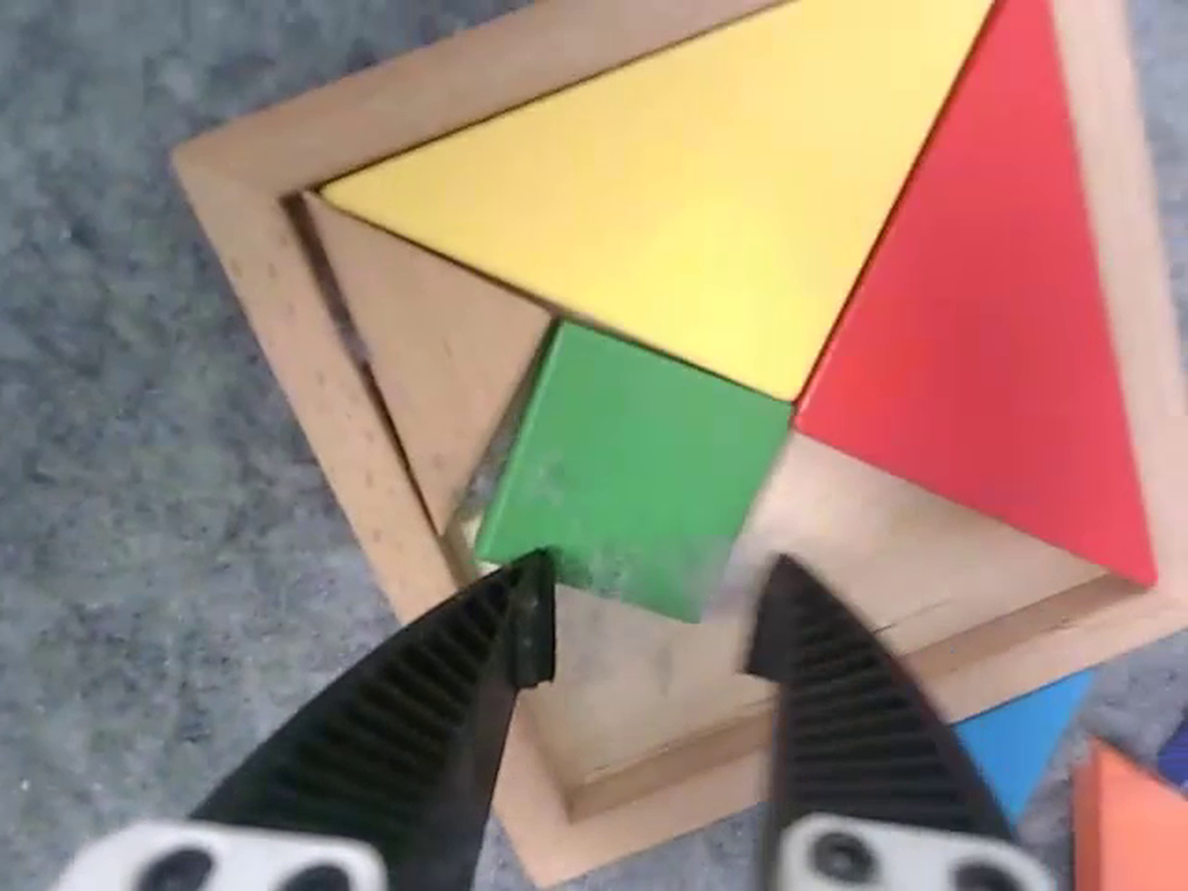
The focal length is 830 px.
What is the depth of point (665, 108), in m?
0.108
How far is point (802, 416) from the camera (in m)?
0.121
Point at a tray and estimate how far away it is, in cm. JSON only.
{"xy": [342, 409], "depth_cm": 11.2}
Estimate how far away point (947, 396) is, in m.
0.123
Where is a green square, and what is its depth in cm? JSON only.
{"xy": [641, 464], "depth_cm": 12.1}
